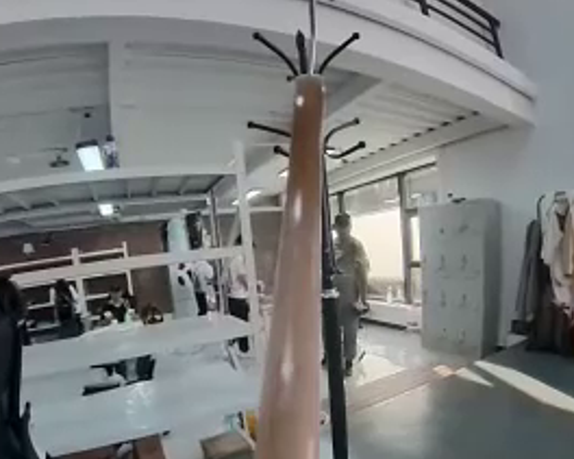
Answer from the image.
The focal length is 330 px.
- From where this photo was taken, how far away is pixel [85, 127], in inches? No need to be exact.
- The z-distance from the camera to pixel [85, 127] is 114 inches.
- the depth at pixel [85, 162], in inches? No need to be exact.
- Pixel [85, 162] appears at a camera distance of 114 inches.
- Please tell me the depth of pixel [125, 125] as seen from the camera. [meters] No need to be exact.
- From the lens, pixel [125, 125] is about 2.96 meters away.
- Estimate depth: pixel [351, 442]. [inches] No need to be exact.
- In camera coordinates, pixel [351, 442] has a depth of 61 inches.
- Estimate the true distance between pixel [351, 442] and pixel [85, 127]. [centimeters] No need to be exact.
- The distance from pixel [351, 442] to pixel [85, 127] is 344 centimeters.
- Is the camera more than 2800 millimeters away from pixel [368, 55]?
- No
